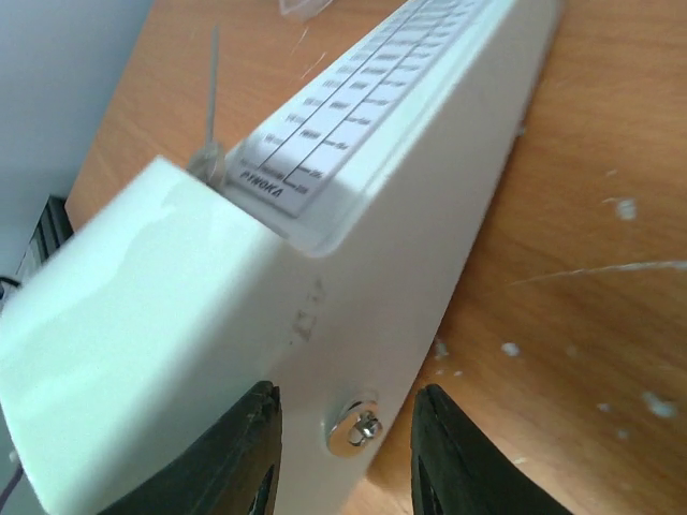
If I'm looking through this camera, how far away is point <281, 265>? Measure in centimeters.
Approximately 8.9 cm

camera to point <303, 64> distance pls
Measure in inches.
Approximately 10.1 in

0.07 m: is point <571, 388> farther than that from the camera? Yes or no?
Yes

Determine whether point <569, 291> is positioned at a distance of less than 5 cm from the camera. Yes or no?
No

